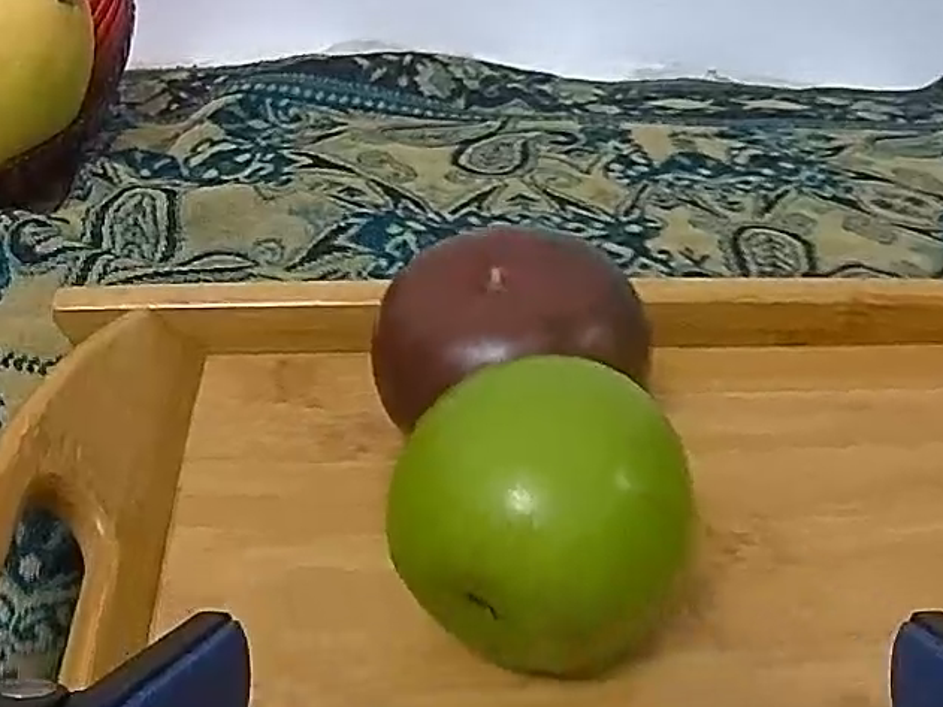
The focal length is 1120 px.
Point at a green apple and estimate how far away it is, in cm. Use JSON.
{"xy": [537, 514], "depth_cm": 18.7}
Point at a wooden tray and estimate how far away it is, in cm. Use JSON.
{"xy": [894, 453], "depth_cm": 27.9}
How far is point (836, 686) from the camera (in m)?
0.217
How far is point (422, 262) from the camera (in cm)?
25.7
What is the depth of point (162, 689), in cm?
11.2
